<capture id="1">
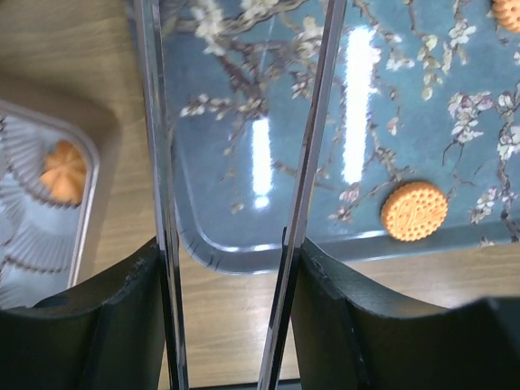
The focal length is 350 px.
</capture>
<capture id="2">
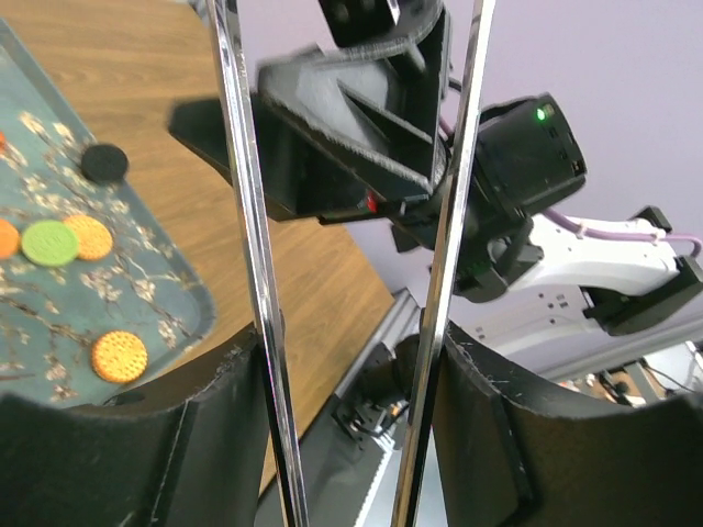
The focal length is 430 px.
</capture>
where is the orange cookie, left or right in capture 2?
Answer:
Left
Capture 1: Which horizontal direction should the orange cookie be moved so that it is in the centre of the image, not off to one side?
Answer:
Left
